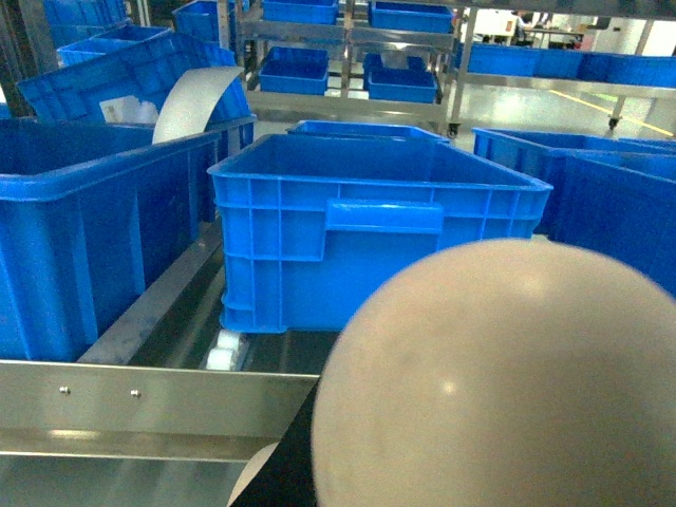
| point 595,281 depth value | 7 cm |
| distance camera to point 93,452 | 38 cm |
| point 121,321 or point 67,297 farther away | point 121,321 |
| point 193,150 camera distance | 62 cm |
| range to point 534,356 | 6 cm |
| depth at point 484,150 | 105 cm |
| distance point 484,150 to point 93,452 | 98 cm |
